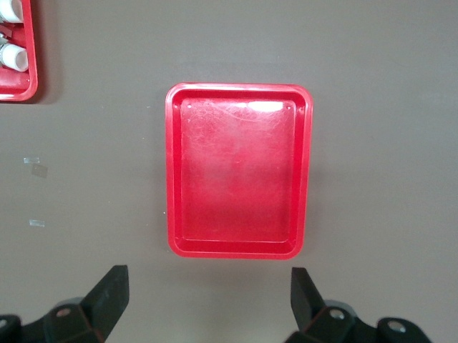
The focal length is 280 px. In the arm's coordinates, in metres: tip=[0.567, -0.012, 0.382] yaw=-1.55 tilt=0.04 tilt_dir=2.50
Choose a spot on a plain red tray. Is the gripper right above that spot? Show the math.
Plain red tray: pixel (239, 170)
Spot straight below the gripper: (227, 174)
Gap right in the picture ~ 0.023 m
Gap up in the picture ~ 0.009 m
Picture right, in the arm's axes = (cos(yaw), sin(yaw)) = (cos(-1.55), sin(-1.55)) = (0.021, -1.000)
Picture up, in the arm's axes = (-sin(yaw), cos(yaw)) = (1.000, 0.021)
Move = gap right * picture right + gap up * picture up = 0.023 * (0.021, -1.000) + 0.009 * (1.000, 0.021) = (0.009, -0.023) m
Target = tip + move = (0.567, -0.012) + (0.009, -0.023) = (0.576, -0.035) m
Distance to move = sqrt(0.009**2 + (-0.023)**2) = 0.025 m
Lined up (within 0.02 m)? 0.025 >= 0.02, so no
